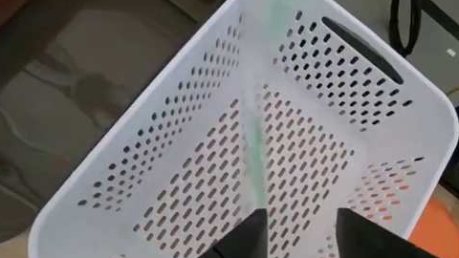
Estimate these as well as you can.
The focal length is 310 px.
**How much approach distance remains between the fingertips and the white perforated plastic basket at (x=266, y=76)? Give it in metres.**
Roughly 0.156 m

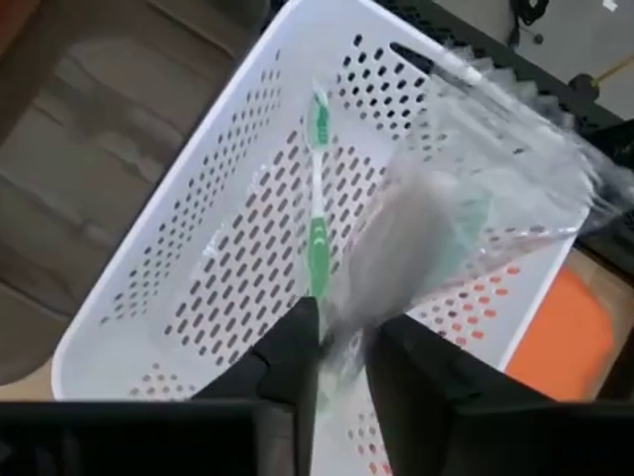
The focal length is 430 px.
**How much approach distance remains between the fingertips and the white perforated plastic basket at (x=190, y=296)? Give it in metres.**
Roughly 0.113 m

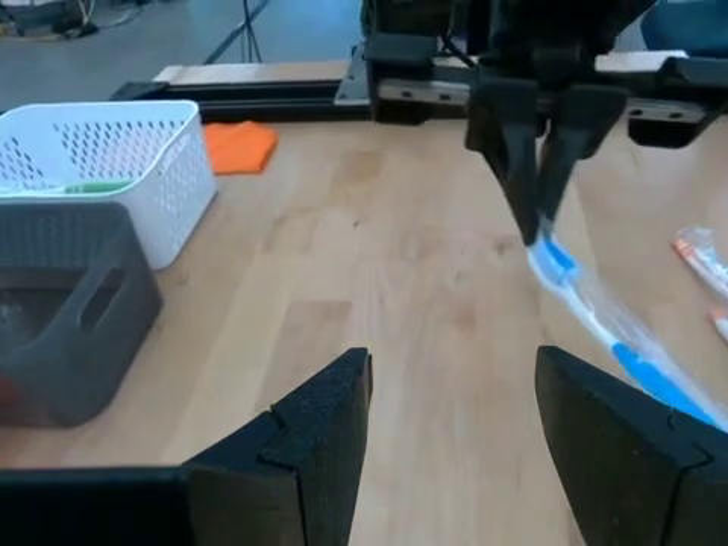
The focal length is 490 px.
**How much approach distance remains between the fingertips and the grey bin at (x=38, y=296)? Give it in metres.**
Roughly 0.275 m

